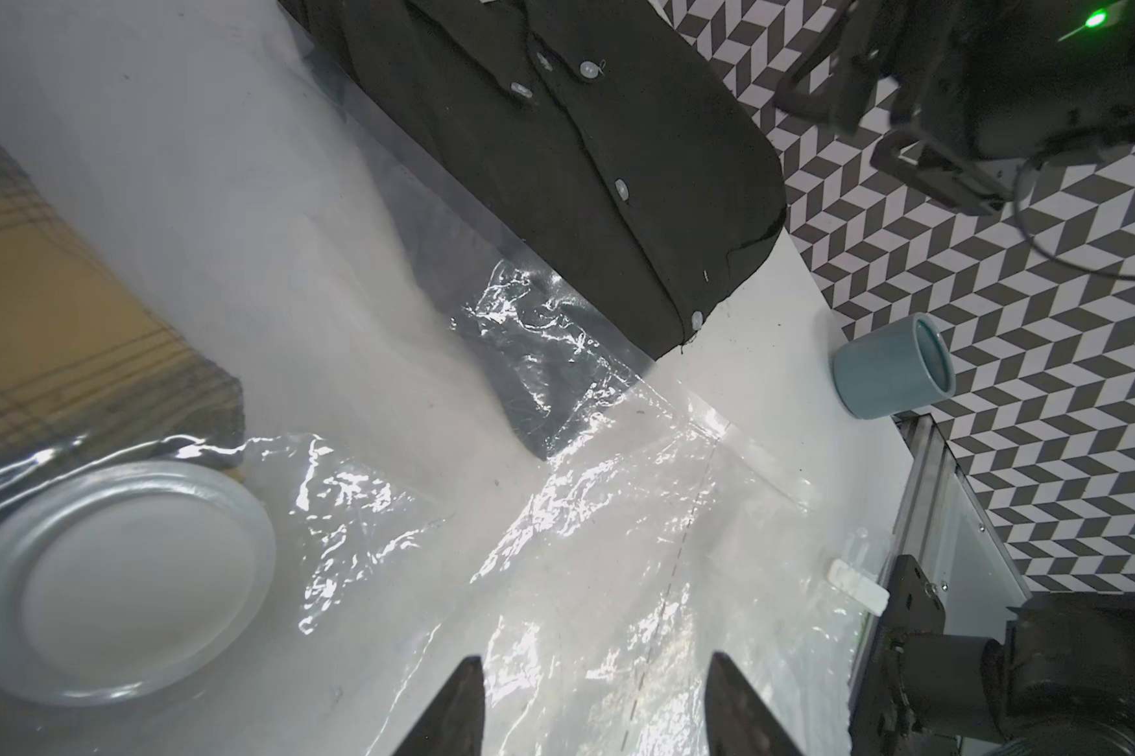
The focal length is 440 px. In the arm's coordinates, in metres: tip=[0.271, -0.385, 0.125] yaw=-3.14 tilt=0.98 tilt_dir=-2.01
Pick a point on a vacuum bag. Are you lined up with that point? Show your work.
Vacuum bag: at (622, 525)
Going straight down, the gripper lands at: (419, 621)
Error right in the image ≈ 0.108 m
Error up in the image ≈ 0.043 m
Image right, in the arm's axes = (cos(yaw), sin(yaw)) = (cos(-3.14), sin(-3.14)) = (-1.000, -0.002)
Image up, in the arm's axes = (-sin(yaw), cos(yaw)) = (0.002, -1.000)
Move = error right × image right + error up × image up = 0.108 × (-1.000, -0.002) + 0.043 × (0.002, -1.000) = (-0.108, -0.043) m
Target = tip + move = (0.271, -0.385) + (-0.108, -0.043) = (0.163, -0.428) m
Length of the move = √((-0.108)² + (-0.043)²) = 0.116 m
Lined up (within 0.02 m)? 0.116 ≥ 0.02, so no
